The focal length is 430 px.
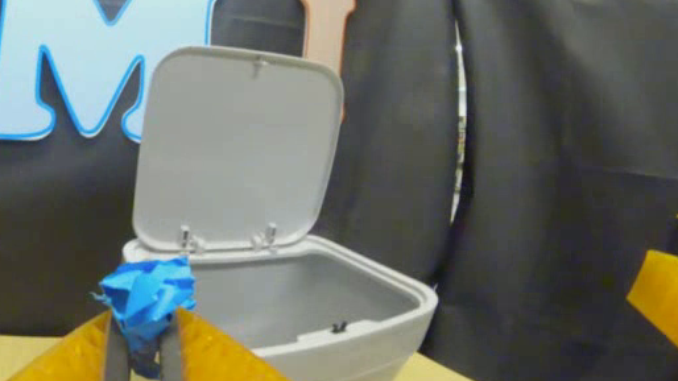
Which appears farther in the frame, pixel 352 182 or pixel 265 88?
pixel 352 182

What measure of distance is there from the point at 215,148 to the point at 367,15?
2.220 feet

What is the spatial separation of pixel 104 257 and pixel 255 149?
14.22 inches

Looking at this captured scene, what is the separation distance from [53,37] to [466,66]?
0.945 metres

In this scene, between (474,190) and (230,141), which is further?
(474,190)

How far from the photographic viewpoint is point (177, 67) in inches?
13.68

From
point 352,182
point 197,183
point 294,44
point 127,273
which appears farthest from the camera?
point 352,182

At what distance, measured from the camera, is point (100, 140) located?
1.779ft

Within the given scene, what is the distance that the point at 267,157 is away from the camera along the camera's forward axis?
439 millimetres

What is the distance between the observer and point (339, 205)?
0.917 m

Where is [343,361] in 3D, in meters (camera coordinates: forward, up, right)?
(0.267, -0.128, 0.015)

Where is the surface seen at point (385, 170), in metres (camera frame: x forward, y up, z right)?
(0.972, 0.047, 0.109)

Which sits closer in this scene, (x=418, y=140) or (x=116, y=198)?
(x=116, y=198)

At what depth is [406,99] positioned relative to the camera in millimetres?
972

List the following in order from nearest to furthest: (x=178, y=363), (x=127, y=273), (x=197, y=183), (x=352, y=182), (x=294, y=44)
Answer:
(x=178, y=363) < (x=127, y=273) < (x=197, y=183) < (x=294, y=44) < (x=352, y=182)

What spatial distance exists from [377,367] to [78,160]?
1.677ft

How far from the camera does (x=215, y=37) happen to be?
65.4cm

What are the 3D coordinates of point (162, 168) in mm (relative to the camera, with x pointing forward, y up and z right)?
(364, 22, -162)

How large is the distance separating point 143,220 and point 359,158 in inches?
24.56

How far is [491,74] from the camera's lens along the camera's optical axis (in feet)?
3.224

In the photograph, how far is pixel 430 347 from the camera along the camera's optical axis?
3.156 ft

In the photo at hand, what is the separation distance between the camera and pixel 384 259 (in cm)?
100.7
